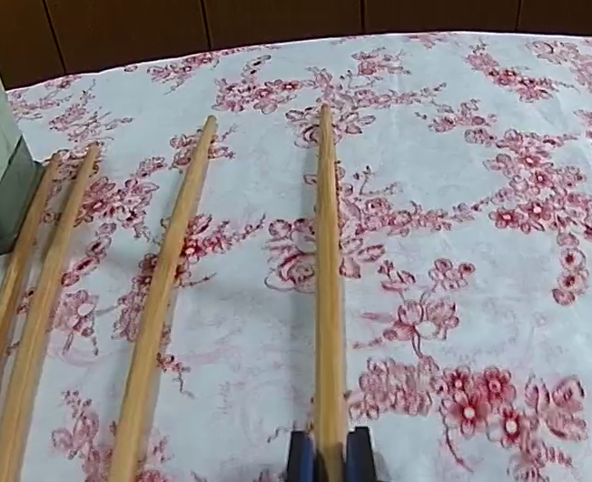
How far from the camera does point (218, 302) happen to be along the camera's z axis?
0.170m

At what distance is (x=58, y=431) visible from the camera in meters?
0.140

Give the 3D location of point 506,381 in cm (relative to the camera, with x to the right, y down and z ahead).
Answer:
(5.6, 3.7, 13.9)

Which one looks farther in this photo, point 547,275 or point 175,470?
point 547,275

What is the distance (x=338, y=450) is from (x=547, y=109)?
19.8 centimetres

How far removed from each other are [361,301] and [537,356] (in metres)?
0.054

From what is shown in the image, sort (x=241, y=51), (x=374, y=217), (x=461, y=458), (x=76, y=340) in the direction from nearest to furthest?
(x=461, y=458)
(x=76, y=340)
(x=374, y=217)
(x=241, y=51)

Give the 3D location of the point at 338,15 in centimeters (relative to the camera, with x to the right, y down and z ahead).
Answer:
(9.8, -56.7, 132.1)

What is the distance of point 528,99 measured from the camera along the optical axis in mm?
251

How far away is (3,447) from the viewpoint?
5.26 inches

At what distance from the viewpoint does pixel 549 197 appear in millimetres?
195

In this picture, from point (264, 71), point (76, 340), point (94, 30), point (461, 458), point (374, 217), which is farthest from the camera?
point (94, 30)

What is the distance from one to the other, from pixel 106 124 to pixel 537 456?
0.784 ft

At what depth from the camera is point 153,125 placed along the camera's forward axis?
257 mm

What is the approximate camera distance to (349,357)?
0.493 ft

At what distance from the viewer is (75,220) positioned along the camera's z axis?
205mm

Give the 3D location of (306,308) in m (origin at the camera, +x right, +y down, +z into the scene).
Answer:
(0.003, 0.020, 0.165)

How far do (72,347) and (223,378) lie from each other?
0.052 meters

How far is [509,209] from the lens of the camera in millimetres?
191

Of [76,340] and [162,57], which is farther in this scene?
[162,57]

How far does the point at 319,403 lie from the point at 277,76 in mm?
190

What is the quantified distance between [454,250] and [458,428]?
0.065 metres

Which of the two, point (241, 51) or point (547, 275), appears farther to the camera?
point (241, 51)
